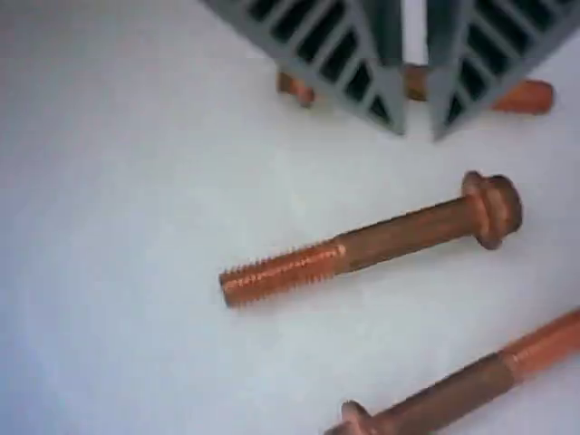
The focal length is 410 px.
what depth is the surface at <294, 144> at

The surface at <294, 144> sits about 20.6 cm away.

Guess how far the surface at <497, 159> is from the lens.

Estimated at 19.5 cm.

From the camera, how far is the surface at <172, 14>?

19.9 cm, roughly.

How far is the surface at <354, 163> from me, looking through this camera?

Looks like 20.3 cm.

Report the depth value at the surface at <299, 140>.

Maybe 20.6 cm.

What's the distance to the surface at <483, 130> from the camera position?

Approximately 19.4 cm.

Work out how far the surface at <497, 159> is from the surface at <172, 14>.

I get 17.1 cm.

